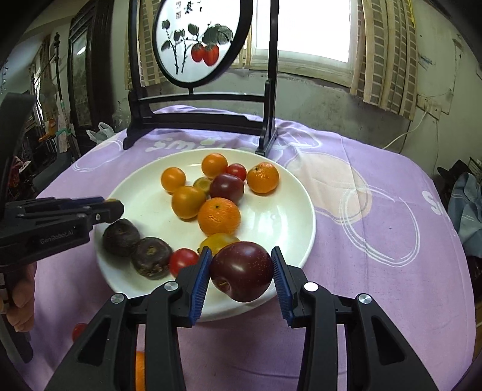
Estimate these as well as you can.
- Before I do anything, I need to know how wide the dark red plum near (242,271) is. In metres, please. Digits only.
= 0.037
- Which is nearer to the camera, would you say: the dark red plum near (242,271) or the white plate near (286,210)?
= dark red plum
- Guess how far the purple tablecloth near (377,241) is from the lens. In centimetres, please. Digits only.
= 18.9
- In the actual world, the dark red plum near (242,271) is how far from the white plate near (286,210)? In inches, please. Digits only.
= 5.5
